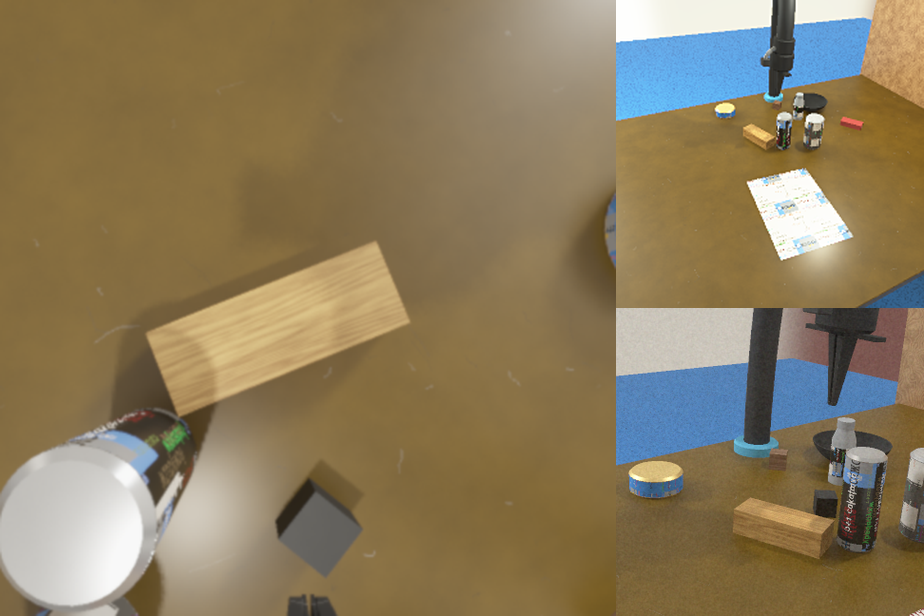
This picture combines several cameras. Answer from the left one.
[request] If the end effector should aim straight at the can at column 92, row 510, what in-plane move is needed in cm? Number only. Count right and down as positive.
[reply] -6.4, -0.7
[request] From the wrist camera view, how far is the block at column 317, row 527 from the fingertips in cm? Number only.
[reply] 15.3
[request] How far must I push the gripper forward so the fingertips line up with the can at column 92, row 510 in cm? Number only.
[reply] 4.5
